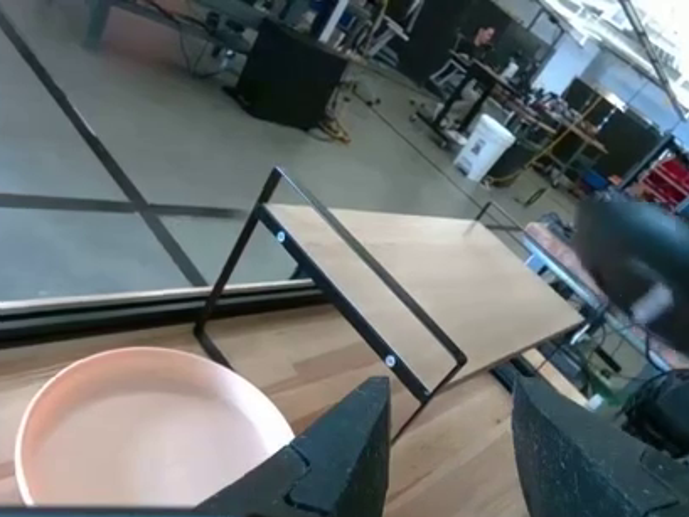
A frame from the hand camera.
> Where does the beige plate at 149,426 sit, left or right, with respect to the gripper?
Left.
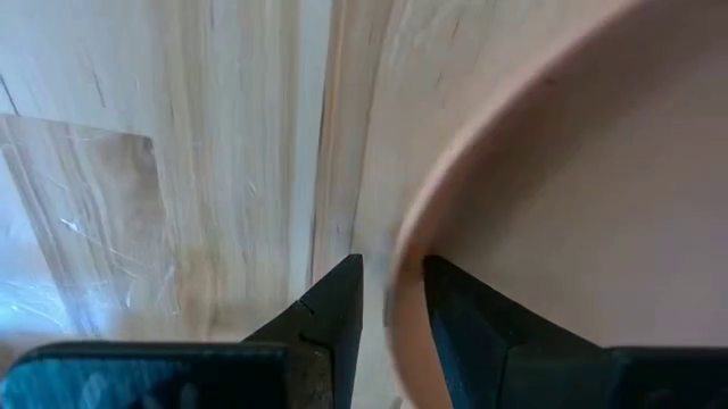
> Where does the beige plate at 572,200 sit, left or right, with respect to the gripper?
Right.
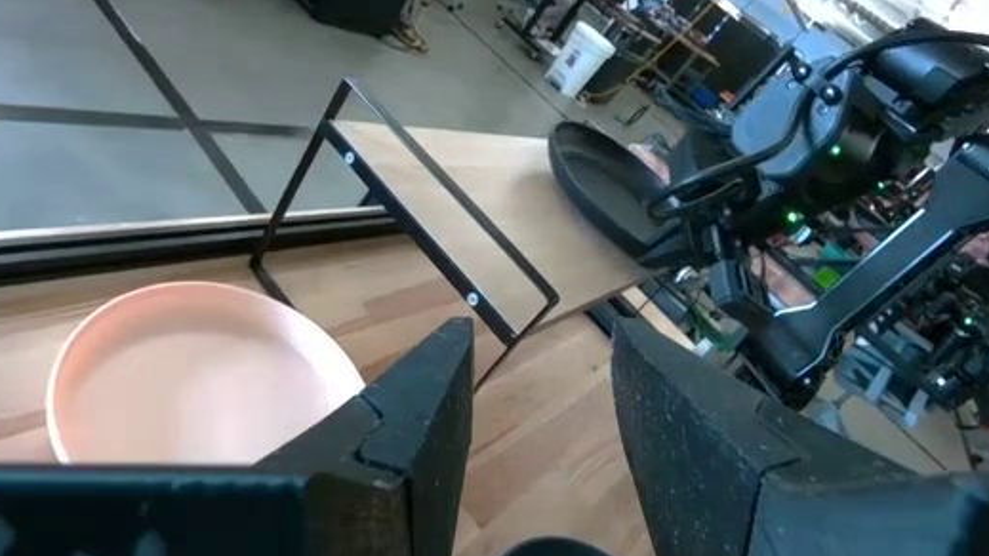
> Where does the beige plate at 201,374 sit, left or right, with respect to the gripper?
Left.
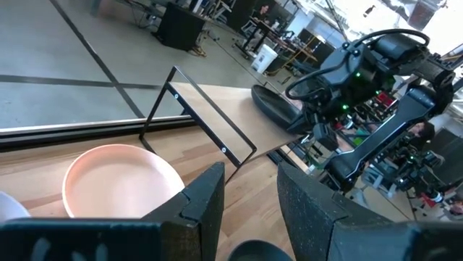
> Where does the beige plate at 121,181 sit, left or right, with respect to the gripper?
Left.
